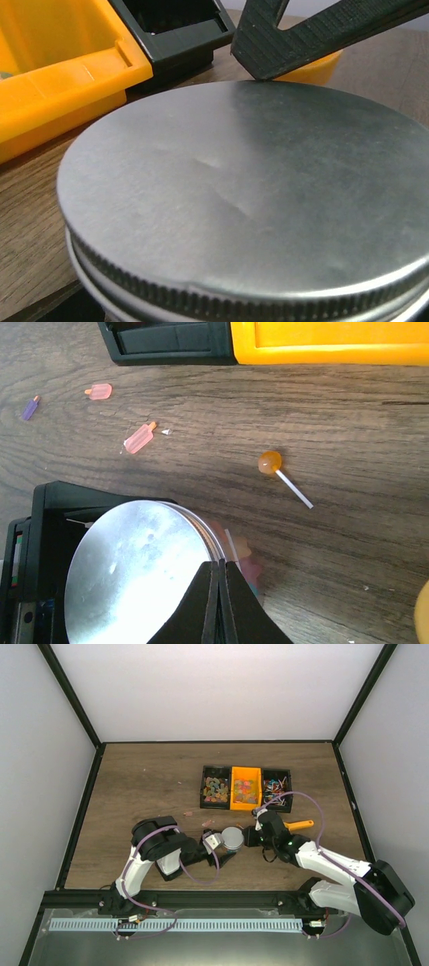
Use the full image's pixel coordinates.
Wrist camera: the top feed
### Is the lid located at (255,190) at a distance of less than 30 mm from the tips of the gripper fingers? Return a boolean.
False

